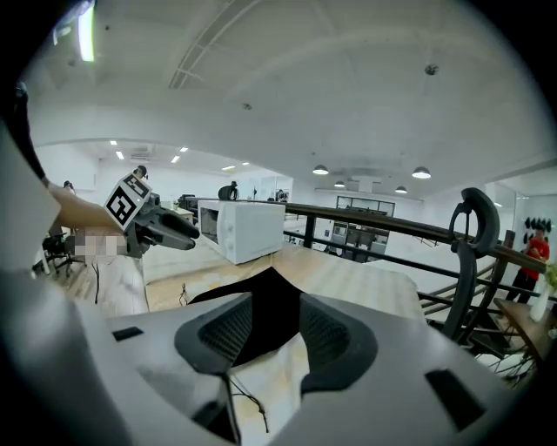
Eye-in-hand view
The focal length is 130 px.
> How far back from the lens is the spot at pixel <250, 129>? Measure in m.
Around 2.899 metres
> Tell me how far into the scene the bag at <261, 305> sits, measured from the camera. Measure in m.
Around 0.315 metres
> Which of these two is further from the camera: the spot at pixel <378, 225>, the spot at pixel <250, 182>?
The spot at pixel <250, 182>
> From where this photo was taken, how far away is the spot at pixel <203, 248>? Measure in m.
Around 0.644 metres
> What depth would a depth sensor at the camera report for the spot at pixel <352, 283>? Measure in m.
Around 0.449 metres
> Estimate the camera's range to the spot at pixel <348, 263>. Measure in m.
Around 0.627 metres
